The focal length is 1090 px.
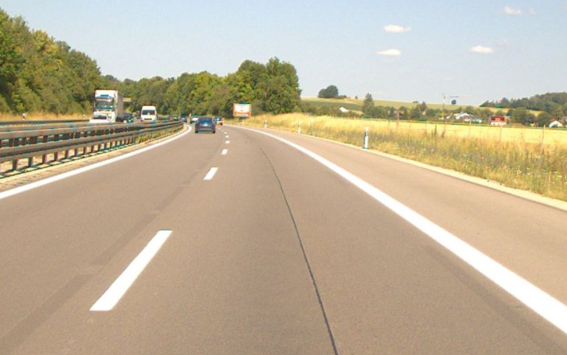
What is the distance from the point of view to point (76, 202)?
18578 mm

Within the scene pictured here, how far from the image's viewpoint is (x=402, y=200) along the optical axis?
19.3m

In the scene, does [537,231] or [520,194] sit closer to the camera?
[537,231]

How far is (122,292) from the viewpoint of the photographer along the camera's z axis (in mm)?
9430

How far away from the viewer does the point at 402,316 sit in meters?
8.34

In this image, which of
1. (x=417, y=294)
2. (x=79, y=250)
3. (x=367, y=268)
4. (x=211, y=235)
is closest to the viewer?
(x=417, y=294)

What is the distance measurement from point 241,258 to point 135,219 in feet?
15.1

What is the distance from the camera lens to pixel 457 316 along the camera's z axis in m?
8.25

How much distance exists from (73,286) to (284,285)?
1872mm

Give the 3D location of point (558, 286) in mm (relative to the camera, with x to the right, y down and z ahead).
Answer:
(2486, 933, 9895)

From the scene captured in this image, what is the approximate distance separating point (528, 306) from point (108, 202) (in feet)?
37.0

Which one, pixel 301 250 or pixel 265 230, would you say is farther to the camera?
pixel 265 230

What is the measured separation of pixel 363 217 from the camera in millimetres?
16320

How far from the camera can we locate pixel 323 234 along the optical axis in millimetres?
13996

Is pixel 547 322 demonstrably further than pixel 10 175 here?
No

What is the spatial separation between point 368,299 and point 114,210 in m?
8.78

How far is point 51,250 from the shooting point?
12264 millimetres

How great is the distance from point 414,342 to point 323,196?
12.7m

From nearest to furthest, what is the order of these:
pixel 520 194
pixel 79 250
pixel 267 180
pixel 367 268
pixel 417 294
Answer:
pixel 417 294 → pixel 367 268 → pixel 79 250 → pixel 520 194 → pixel 267 180

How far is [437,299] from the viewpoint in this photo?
9.14 m

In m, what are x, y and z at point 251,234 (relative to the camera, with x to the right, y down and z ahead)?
(-0.40, 0.69, 13.94)

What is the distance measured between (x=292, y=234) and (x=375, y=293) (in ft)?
15.4

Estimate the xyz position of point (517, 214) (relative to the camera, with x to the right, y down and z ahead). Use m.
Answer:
(3.64, 0.55, 16.96)
